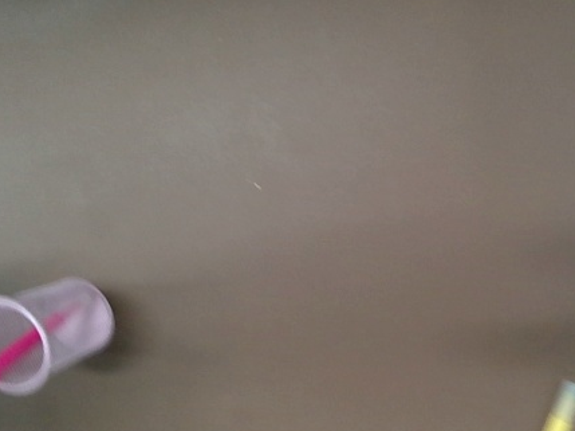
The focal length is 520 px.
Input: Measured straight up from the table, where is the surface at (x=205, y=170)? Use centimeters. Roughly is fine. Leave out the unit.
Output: 0
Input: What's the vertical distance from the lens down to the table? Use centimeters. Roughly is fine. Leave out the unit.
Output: 48
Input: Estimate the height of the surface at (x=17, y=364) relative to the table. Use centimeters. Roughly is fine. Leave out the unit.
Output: 8
